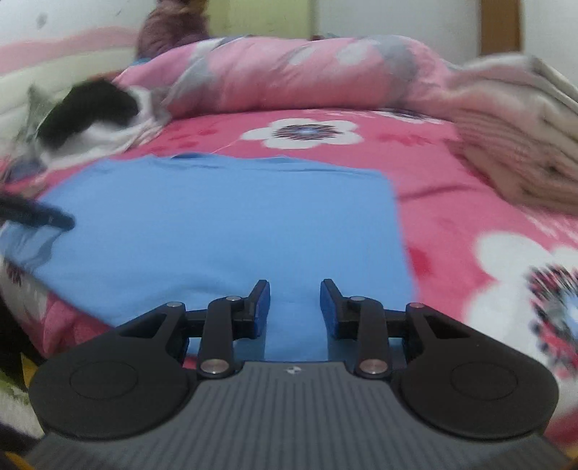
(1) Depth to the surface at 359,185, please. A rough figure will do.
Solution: 27 centimeters
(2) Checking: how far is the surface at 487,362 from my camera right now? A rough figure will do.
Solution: 5 centimeters
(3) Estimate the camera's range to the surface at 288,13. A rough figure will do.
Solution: 178 centimeters
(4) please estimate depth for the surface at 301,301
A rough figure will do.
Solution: 14 centimeters
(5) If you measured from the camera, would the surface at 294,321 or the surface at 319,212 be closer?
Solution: the surface at 294,321
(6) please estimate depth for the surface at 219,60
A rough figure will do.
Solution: 69 centimeters
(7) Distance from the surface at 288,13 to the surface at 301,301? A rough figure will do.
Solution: 246 centimeters
